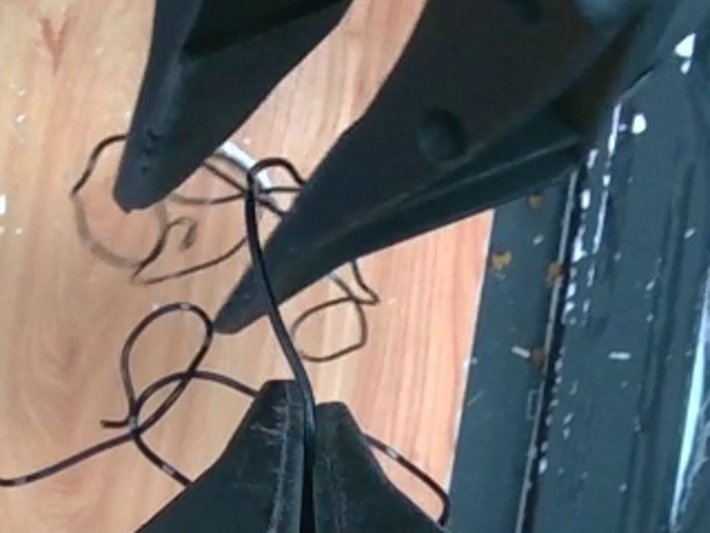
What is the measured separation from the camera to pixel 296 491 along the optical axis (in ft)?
0.333

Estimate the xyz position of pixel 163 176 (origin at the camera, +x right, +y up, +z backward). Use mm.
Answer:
(-38, 18, -188)

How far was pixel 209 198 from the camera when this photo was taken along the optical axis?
1.365ft

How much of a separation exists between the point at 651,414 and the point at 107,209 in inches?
10.09

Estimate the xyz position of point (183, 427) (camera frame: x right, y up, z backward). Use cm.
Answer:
(-7.4, -6.9, -40.8)

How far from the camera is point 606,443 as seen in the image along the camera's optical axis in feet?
1.409

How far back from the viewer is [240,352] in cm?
41.3

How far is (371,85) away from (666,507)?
0.748 feet

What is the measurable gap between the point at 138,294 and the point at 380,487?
0.321m

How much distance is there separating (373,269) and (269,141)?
0.072 metres

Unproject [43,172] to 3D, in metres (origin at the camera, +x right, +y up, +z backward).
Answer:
(-0.135, 0.040, -0.408)

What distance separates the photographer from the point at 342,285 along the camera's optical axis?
0.418 m

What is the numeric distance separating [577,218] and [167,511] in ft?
1.200

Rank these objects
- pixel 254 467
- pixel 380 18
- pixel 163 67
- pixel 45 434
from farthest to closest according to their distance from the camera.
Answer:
pixel 380 18 > pixel 45 434 > pixel 163 67 > pixel 254 467

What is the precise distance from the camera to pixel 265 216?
41.8cm

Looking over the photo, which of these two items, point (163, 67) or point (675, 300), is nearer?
point (163, 67)

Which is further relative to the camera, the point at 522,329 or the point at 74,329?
the point at 522,329

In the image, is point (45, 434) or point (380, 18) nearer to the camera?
point (45, 434)

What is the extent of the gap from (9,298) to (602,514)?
10.84 inches

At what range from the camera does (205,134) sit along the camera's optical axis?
0.187 metres

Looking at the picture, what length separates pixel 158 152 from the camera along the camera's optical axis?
17.9 cm

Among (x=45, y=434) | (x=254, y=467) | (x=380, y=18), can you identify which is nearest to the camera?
(x=254, y=467)

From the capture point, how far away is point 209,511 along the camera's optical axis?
94 millimetres
